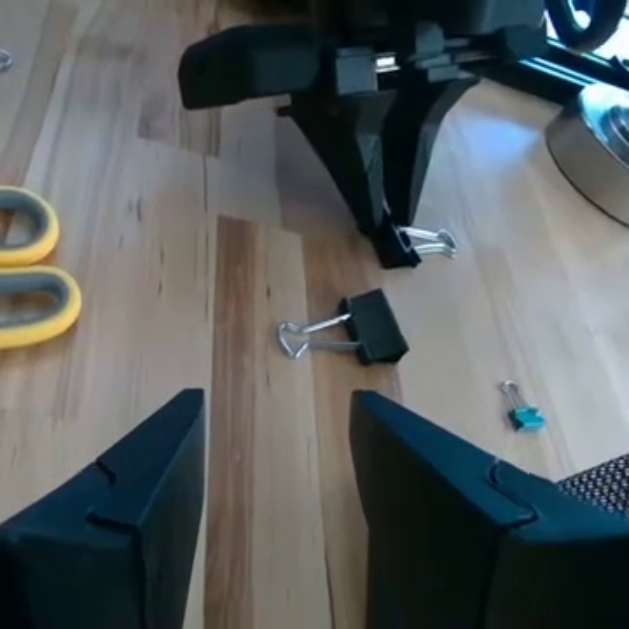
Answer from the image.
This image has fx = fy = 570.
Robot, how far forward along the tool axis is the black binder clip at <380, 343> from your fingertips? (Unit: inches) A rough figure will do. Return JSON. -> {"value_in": 5}
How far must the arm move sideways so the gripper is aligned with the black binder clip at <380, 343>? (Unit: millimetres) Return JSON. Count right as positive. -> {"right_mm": 54}
